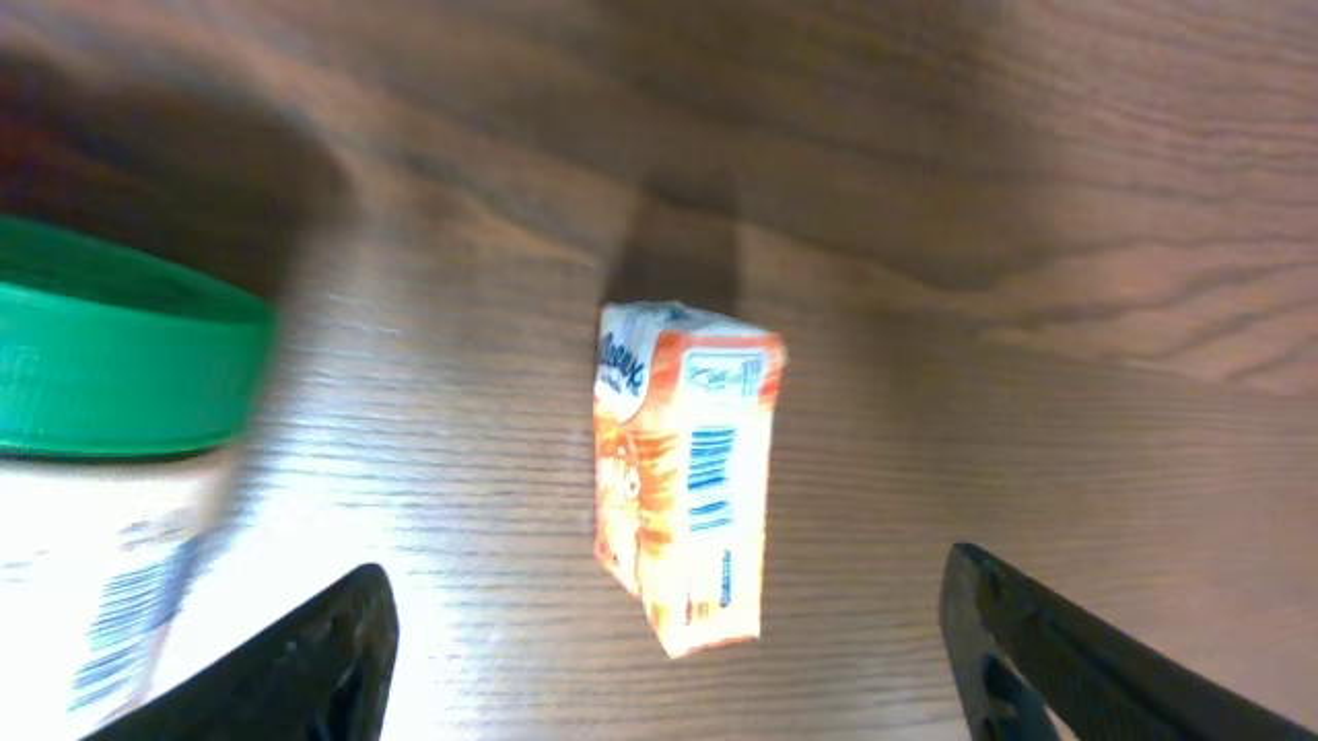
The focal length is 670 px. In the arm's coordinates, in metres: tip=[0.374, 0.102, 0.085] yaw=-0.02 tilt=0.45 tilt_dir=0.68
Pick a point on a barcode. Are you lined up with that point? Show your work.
Barcode: at (711, 439)
Where the gripper would land: (533, 448)
Offset right in the image: about 0.027 m
Offset up in the image: about 0.015 m
Image right, in the arm's axes = (cos(yaw), sin(yaw)) = (cos(-0.02), sin(-0.02)) = (1.000, -0.020)
Image up, in the arm's axes = (-sin(yaw), cos(yaw)) = (0.020, 1.000)
Move = offset right * image right + offset up * image up = 0.027 * (1.000, -0.020) + 0.015 * (0.020, 1.000) = (0.027, 0.014) m
New position = tip + move = (0.374, 0.102) + (0.027, 0.014) = (0.401, 0.116) m
Length of the move = sqrt(0.027^2 + 0.014^2) = 0.030 m
Lined up (within 0.02 m)? 0.030 >= 0.02, so no
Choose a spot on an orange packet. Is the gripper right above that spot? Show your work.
Orange packet: at (688, 363)
Where the gripper would land: (533, 448)
Offset right in the image: about 0.020 m
Offset up in the image: about 0.030 m
Image right, in the arm's axes = (cos(yaw), sin(yaw)) = (cos(-0.02), sin(-0.02)) = (1.000, -0.020)
Image up, in the arm's axes = (-sin(yaw), cos(yaw)) = (0.020, 1.000)
Move = offset right * image right + offset up * image up = 0.020 * (1.000, -0.020) + 0.030 * (0.020, 1.000) = (0.021, 0.030) m
New position = tip + move = (0.374, 0.102) + (0.021, 0.030) = (0.395, 0.132) m
Length of the move = sqrt(0.021^2 + 0.030^2) = 0.037 m
Lined up (within 0.02 m)? 0.037 >= 0.02, so no
